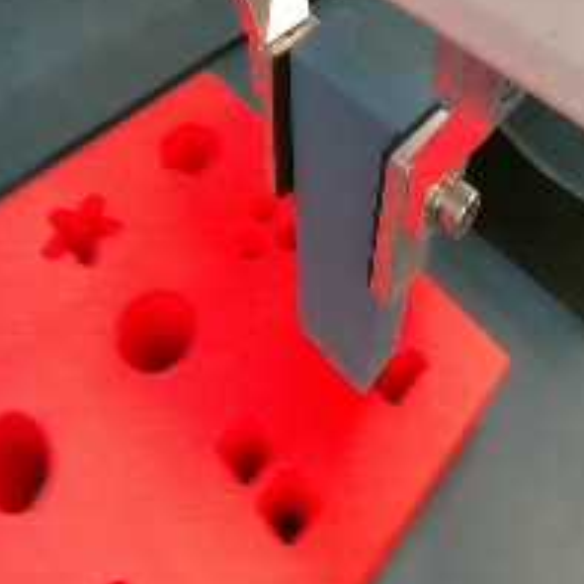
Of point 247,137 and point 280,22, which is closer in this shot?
point 280,22

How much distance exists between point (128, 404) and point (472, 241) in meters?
0.232

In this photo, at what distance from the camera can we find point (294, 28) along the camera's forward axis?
0.130m

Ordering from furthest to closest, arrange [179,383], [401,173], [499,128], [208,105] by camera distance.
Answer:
[208,105]
[499,128]
[179,383]
[401,173]

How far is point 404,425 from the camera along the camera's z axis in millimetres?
196

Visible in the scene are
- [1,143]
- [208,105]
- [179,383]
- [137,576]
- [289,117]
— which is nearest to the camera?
[289,117]

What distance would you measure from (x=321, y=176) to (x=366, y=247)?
0.022 m

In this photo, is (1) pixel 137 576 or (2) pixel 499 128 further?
(2) pixel 499 128

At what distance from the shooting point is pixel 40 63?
32.8 centimetres

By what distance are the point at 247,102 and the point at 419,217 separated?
285 millimetres

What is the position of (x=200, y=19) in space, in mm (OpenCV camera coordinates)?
(-74, -167, 386)

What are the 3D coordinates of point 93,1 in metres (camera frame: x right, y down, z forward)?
(-0.143, -0.157, 0.344)

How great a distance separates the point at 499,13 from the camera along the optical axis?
72 millimetres

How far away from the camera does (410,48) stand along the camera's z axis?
417mm

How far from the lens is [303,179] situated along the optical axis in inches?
5.98

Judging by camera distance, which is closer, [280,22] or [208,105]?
[280,22]

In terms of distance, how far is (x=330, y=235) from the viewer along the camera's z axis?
0.158 meters

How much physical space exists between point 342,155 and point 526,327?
20.1 centimetres

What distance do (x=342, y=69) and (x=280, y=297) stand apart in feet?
0.374

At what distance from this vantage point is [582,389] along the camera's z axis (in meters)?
0.260

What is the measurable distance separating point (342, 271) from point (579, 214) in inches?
6.90

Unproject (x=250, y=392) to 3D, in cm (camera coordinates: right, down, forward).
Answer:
(-1.8, 3.3, 20.2)

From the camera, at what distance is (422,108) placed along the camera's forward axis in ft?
0.374
